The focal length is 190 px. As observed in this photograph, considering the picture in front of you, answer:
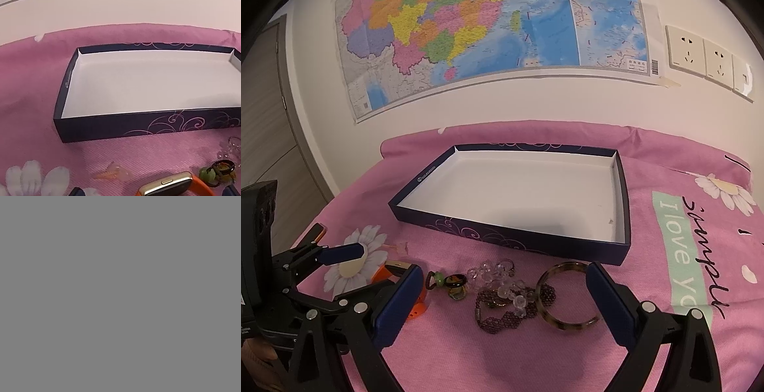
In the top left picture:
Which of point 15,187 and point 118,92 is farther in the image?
point 118,92

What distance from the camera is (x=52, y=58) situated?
1.280 ft

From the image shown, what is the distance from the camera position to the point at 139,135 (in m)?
0.193

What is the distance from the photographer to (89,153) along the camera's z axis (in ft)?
0.587

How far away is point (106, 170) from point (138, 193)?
4.7 cm

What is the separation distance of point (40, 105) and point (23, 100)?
0.039 meters

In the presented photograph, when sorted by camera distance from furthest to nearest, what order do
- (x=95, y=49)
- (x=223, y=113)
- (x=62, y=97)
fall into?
1. (x=95, y=49)
2. (x=62, y=97)
3. (x=223, y=113)

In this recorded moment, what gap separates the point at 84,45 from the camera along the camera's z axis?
15.46 inches

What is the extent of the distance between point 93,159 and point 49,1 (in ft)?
1.129

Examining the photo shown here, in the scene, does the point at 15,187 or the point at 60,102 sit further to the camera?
the point at 60,102

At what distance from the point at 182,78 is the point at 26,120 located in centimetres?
22.7

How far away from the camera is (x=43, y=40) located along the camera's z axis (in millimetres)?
379

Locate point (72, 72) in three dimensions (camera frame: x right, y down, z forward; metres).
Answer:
(-0.069, -0.038, 0.273)

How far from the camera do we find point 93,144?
0.188m

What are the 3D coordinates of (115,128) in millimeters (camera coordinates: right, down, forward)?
(-5, 29, 185)

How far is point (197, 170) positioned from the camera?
15.5cm

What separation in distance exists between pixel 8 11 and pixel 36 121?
29.8 centimetres

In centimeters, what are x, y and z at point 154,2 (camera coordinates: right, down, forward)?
(6.4, -20.6, 37.6)

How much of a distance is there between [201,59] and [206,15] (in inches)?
5.41

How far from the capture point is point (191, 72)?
30.0cm

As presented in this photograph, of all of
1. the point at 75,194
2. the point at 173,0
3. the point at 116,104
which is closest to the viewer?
the point at 75,194

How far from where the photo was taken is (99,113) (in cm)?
22.2

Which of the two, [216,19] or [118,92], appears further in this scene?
[216,19]
